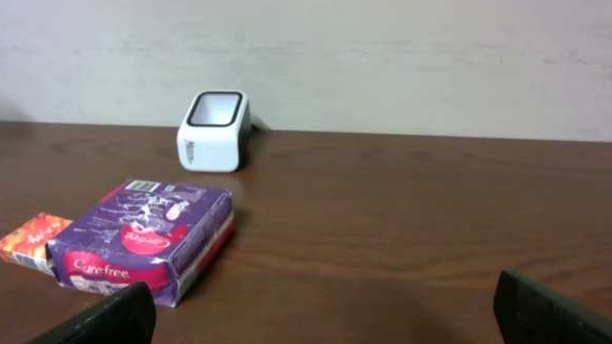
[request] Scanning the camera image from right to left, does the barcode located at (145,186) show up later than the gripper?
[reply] yes
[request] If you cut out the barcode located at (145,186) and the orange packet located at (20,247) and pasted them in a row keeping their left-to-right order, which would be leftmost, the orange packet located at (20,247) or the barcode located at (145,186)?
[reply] the orange packet
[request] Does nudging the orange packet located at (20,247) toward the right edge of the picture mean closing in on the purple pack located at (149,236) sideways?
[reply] yes
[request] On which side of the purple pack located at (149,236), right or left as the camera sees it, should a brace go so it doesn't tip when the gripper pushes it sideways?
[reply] left
